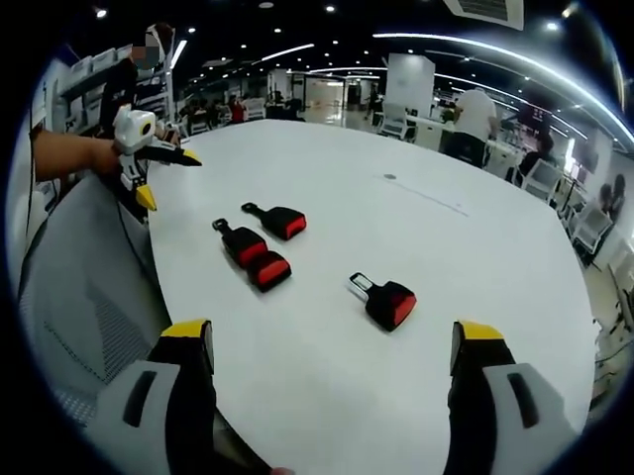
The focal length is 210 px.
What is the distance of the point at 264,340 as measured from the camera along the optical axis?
0.213 meters

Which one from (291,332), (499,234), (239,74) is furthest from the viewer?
(239,74)

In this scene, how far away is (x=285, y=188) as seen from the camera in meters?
0.545

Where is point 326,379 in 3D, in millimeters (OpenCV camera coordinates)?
(3, 146, 181)

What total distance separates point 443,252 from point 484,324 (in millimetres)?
162

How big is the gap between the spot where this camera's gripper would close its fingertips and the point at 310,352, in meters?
0.105

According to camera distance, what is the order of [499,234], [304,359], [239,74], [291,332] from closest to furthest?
1. [304,359]
2. [291,332]
3. [499,234]
4. [239,74]

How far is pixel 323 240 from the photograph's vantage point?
0.368 meters

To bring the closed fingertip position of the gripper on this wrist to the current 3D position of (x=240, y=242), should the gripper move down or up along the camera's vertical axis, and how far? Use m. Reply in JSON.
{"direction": "up", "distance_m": 0.054}

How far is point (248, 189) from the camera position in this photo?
1.768 ft

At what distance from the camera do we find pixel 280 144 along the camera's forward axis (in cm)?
96.3

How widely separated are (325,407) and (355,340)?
0.282 ft

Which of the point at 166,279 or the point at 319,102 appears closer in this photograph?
the point at 166,279

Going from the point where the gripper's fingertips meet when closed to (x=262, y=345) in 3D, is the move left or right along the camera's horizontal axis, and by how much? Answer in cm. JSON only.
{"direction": "left", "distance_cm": 7.3}

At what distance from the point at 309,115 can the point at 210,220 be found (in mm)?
6053

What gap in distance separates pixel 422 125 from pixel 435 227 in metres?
3.574

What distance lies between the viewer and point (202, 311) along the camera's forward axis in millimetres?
235

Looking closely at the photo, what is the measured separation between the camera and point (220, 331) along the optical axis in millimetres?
216

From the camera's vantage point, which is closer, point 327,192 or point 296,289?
point 296,289

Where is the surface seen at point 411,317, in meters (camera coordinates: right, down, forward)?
(0.115, 0.104, 0.243)

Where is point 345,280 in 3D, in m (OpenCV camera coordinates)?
(0.031, 0.061, 0.295)

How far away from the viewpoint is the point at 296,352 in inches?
8.08

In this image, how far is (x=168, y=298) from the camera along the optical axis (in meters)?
0.241

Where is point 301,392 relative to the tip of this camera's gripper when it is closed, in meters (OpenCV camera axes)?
(-0.026, 0.093, 0.042)

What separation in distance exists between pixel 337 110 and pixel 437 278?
6841mm

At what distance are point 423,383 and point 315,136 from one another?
1.259 meters
